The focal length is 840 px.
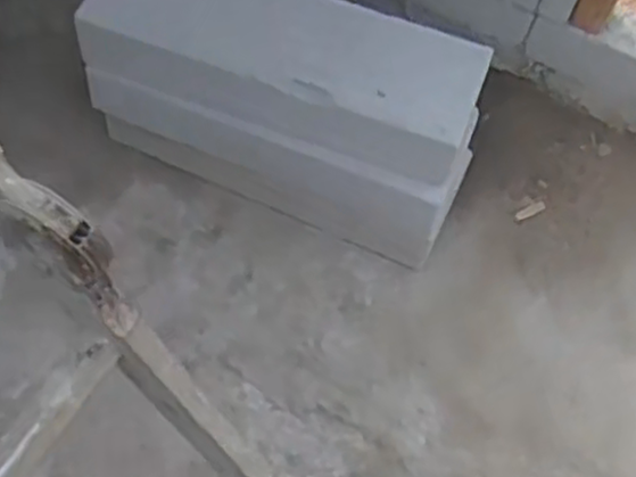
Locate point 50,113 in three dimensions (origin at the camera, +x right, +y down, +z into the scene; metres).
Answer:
(-0.488, -0.228, 1.531)

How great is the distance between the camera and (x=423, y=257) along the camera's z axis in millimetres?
1367

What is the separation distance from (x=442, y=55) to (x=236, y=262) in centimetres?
46.2

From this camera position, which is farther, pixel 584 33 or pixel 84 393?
pixel 584 33

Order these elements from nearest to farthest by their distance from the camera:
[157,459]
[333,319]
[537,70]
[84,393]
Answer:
[84,393] < [157,459] < [333,319] < [537,70]

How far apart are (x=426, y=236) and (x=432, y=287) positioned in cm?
9.6

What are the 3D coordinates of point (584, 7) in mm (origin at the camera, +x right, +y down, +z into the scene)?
(416, -361, 1341)

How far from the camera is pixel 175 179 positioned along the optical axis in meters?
1.480

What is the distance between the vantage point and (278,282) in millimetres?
1372

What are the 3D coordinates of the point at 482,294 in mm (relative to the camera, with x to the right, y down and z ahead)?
(268, 91, 1381)

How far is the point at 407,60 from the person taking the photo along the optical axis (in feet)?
3.989

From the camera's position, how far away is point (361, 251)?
1.387 metres

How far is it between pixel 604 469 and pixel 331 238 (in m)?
0.551

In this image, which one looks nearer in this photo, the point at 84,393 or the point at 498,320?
the point at 84,393

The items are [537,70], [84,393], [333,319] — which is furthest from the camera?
[537,70]

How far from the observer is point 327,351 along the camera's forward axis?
1.309 metres

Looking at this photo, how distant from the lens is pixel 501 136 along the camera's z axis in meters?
1.458

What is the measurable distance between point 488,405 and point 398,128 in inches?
17.78

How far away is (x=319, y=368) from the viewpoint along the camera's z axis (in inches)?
51.15

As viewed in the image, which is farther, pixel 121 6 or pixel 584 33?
pixel 584 33

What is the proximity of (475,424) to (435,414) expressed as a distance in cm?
6.3

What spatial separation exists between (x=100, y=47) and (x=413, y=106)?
0.478 m

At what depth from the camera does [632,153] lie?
4.881 ft
